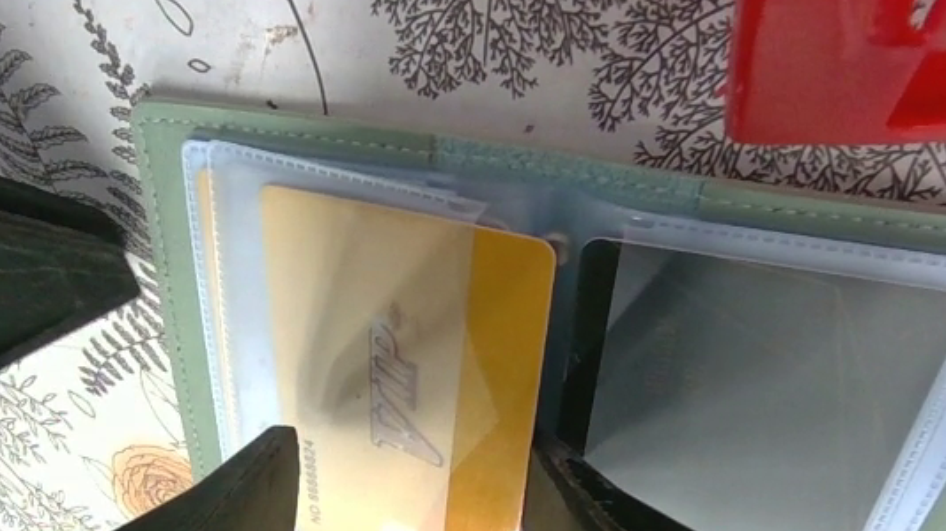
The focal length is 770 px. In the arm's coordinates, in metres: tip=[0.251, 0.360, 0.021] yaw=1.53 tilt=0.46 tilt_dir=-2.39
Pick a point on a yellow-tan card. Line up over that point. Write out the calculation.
Yellow-tan card: at (406, 292)
Going straight down, the gripper lands at: (407, 444)
Gap right in the picture ~ 0.001 m
Gap up in the picture ~ 0.034 m
Picture right, in the arm's axes = (cos(yaw), sin(yaw)) = (cos(1.53), sin(1.53)) = (0.041, 0.999)
Picture up, in the arm's axes = (-sin(yaw), cos(yaw)) = (-0.999, 0.041)
Move = gap right * picture right + gap up * picture up = 0.001 * (0.041, 0.999) + 0.034 * (-0.999, 0.041) = (-0.034, 0.002) m
Goal = tip + move = (0.251, 0.360) + (-0.034, 0.002) = (0.217, 0.362) m
Distance to move = sqrt((-0.034)**2 + 0.002**2) = 0.034 m
Already lined up (within 0.02 m)? 0.034 >= 0.02, so no
